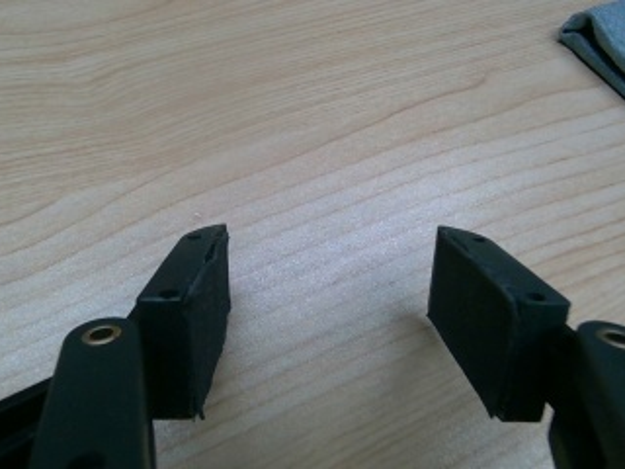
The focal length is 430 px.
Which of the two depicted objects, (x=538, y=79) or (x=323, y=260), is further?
(x=538, y=79)

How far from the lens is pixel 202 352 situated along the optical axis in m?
0.073

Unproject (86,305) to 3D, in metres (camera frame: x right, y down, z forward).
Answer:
(-0.057, 0.018, 0.103)

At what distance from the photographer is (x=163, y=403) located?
0.230 ft

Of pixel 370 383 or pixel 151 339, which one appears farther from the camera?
pixel 370 383

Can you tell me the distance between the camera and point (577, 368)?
0.207 feet

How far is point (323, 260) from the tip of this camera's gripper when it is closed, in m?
0.003

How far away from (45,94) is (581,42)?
0.207m

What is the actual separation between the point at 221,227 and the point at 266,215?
3.2 cm

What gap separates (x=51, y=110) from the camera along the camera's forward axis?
0.136m

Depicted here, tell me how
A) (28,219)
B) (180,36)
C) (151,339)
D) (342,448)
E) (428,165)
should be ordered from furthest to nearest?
1. (180,36)
2. (428,165)
3. (28,219)
4. (342,448)
5. (151,339)

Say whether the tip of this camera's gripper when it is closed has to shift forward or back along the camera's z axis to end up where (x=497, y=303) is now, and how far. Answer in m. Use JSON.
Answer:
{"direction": "back", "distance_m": 0.042}

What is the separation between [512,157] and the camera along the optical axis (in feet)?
0.479

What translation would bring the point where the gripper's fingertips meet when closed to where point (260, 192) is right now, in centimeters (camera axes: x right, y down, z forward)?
(-1.9, -2.0, 1.3)

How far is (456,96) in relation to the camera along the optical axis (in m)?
0.160

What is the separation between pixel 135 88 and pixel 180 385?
11.5 centimetres

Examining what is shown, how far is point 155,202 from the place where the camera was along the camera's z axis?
0.121 metres

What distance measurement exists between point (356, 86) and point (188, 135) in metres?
0.064

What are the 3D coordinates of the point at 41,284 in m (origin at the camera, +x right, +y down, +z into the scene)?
(-0.070, 0.013, 0.105)

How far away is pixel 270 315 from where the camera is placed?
4.23 inches

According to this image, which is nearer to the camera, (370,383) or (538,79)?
(370,383)

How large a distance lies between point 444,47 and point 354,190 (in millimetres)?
86

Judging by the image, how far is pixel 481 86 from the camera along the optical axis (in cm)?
16.4

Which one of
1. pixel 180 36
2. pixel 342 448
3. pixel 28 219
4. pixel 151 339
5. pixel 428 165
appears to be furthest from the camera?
pixel 180 36

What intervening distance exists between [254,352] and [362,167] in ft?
0.222

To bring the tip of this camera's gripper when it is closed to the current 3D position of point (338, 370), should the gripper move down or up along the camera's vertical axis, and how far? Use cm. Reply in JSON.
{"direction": "down", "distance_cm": 2.5}

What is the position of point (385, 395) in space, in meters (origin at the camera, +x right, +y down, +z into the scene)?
(0.017, 0.038, 0.100)
